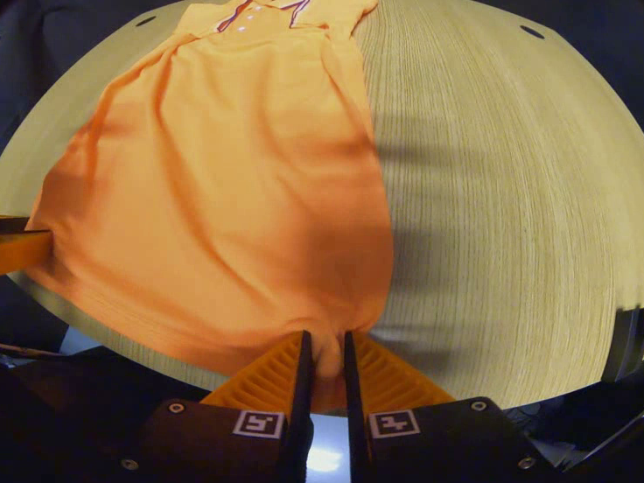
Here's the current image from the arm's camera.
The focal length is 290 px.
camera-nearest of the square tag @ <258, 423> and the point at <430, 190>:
The square tag @ <258, 423>
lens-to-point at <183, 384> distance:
14 cm
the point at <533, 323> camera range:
13 cm
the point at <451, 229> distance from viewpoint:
15 cm
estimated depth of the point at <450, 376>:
13 cm
